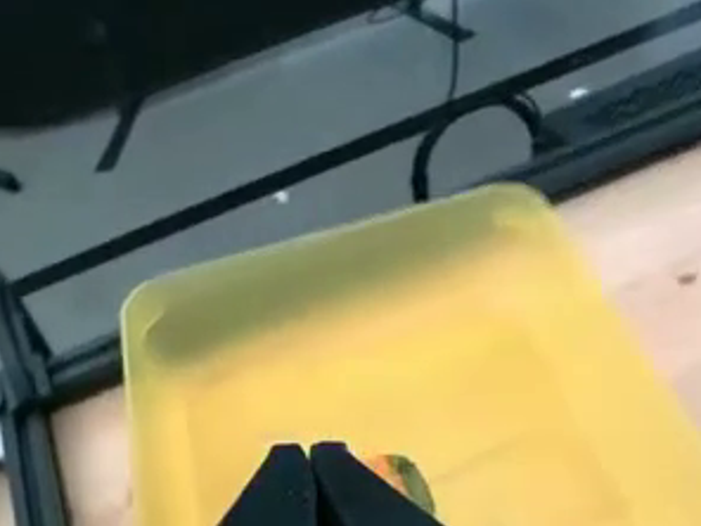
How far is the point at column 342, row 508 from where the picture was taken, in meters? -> around 0.082 m
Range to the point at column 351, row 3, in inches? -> around 89.2 in
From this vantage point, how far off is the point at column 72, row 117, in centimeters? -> around 214.6 cm
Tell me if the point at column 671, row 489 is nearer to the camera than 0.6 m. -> yes
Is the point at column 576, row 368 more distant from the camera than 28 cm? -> yes
